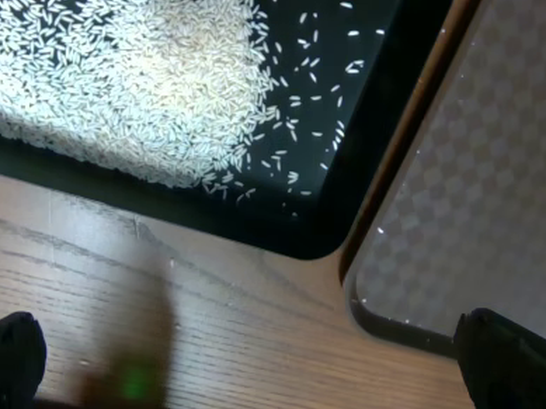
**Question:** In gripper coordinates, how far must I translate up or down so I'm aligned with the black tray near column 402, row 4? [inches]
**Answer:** up 1.7

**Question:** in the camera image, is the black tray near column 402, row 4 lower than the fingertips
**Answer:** no

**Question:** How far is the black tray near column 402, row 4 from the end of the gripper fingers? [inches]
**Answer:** 9.5

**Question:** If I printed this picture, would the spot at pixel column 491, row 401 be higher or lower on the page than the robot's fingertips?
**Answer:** lower

